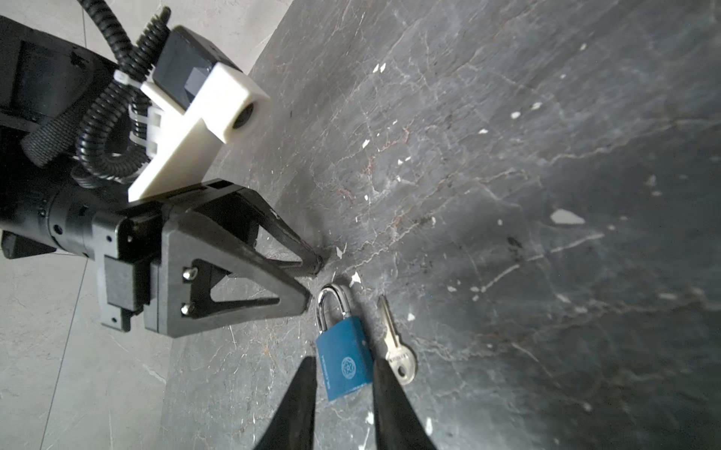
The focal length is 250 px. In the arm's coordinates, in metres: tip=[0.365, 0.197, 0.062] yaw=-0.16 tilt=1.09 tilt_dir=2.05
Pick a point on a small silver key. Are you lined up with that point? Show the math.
Small silver key: at (399, 355)
Spot straight below the gripper: (416, 354)
Offset right in the picture ≈ -0.010 m
Offset up in the picture ≈ -0.001 m
Picture right, in the arm's axes = (cos(yaw), sin(yaw)) = (cos(-0.16), sin(-0.16)) = (0.987, -0.159)
Picture up, in the arm's axes = (-sin(yaw), cos(yaw)) = (0.159, 0.987)
Move = offset right × picture right + offset up × picture up = -0.010 × (0.987, -0.159) + (-0.001) × (0.159, 0.987) = (-0.010, 0.001) m
Target = tip + move = (0.365, 0.197) + (-0.010, 0.001) = (0.355, 0.198) m
Length of the move = √((-0.010)² + 0.001²) = 0.010 m
Lined up (within 0.02 m)? 0.010 < 0.02, so yes
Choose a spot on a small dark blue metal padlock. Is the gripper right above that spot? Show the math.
Small dark blue metal padlock: at (344, 353)
Spot straight below the gripper: (416, 354)
Offset right in the picture ≈ -0.039 m
Offset up in the picture ≈ -0.001 m
Picture right, in the arm's axes = (cos(yaw), sin(yaw)) = (cos(-0.16), sin(-0.16)) = (0.987, -0.159)
Picture up, in the arm's axes = (-sin(yaw), cos(yaw)) = (0.159, 0.987)
Move = offset right × picture right + offset up × picture up = -0.039 × (0.987, -0.159) + (-0.001) × (0.159, 0.987) = (-0.039, 0.005) m
Target = tip + move = (0.365, 0.197) + (-0.039, 0.005) = (0.326, 0.202) m
Length of the move = √((-0.039)² + 0.005²) = 0.039 m
Lined up (within 0.02 m)? 0.039 ≥ 0.02, so no
